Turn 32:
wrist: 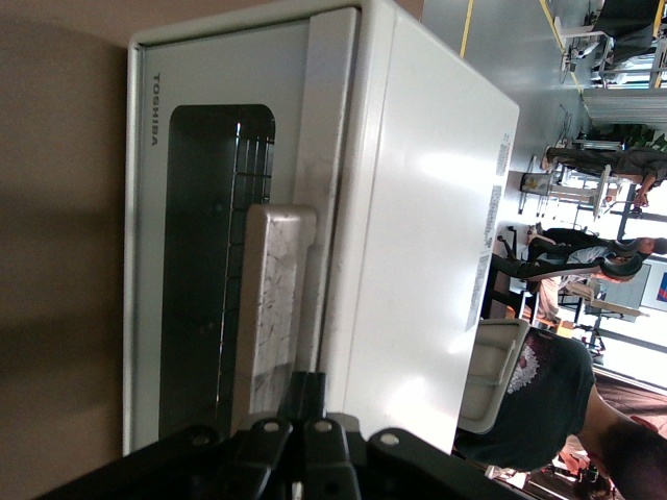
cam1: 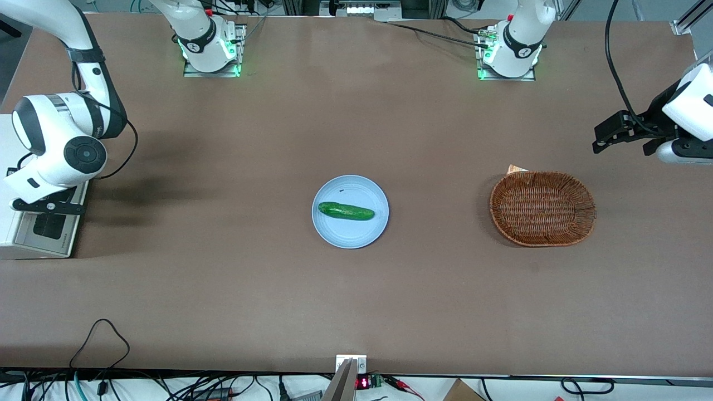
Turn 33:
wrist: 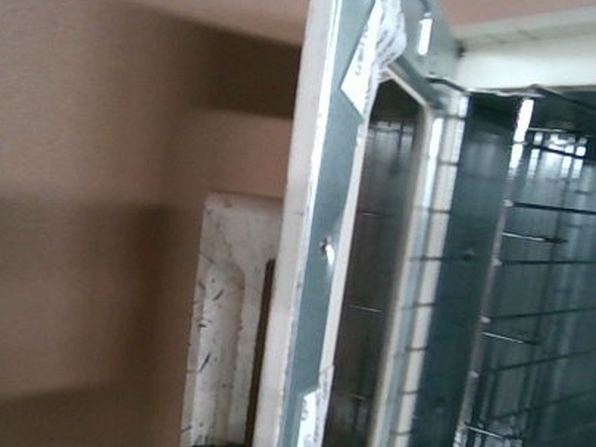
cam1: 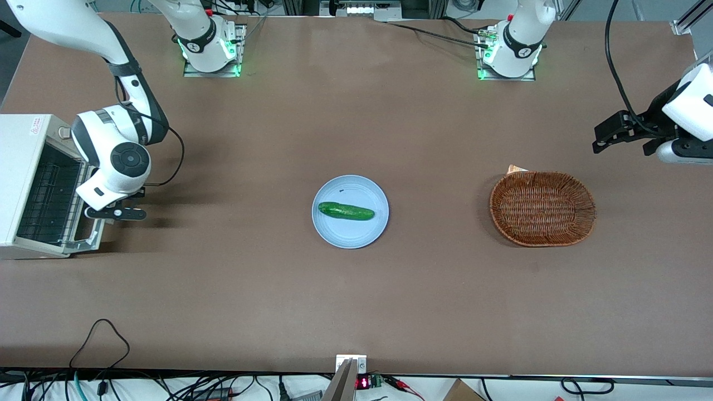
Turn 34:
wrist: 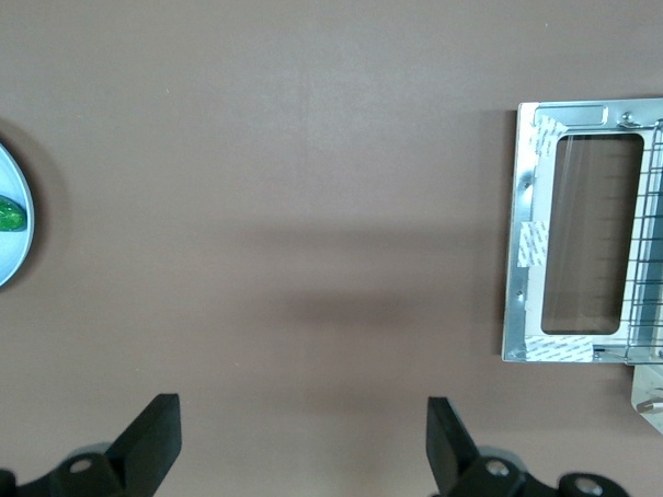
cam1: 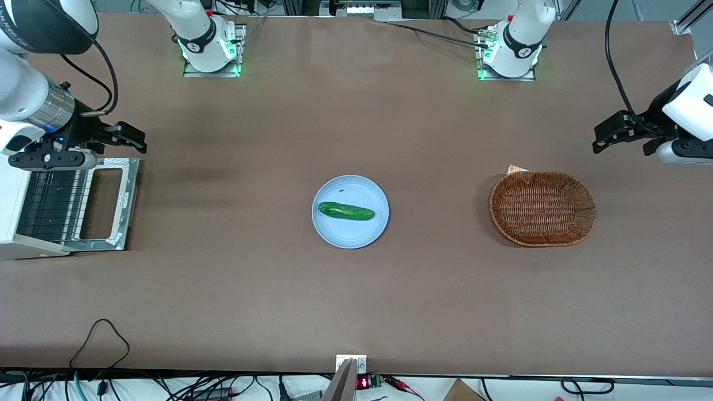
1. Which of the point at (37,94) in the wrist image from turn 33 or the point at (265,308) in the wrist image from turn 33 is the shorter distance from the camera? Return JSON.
{"value": "point at (265,308) in the wrist image from turn 33"}
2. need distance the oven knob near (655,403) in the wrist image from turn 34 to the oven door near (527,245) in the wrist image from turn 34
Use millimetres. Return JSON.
{"value_mm": 212}
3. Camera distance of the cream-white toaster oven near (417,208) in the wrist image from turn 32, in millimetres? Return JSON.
{"value_mm": 193}
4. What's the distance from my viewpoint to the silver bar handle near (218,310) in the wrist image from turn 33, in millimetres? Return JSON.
{"value_mm": 152}
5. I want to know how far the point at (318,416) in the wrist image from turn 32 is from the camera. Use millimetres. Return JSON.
{"value_mm": 116}
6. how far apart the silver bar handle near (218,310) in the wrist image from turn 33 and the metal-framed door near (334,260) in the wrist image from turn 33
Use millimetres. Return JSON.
{"value_mm": 34}
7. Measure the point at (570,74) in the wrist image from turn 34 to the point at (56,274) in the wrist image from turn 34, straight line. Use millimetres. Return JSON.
{"value_mm": 643}
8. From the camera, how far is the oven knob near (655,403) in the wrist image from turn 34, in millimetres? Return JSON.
{"value_mm": 436}
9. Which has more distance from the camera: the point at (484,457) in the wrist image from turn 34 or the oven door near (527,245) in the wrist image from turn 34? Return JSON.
{"value": "oven door near (527,245) in the wrist image from turn 34"}
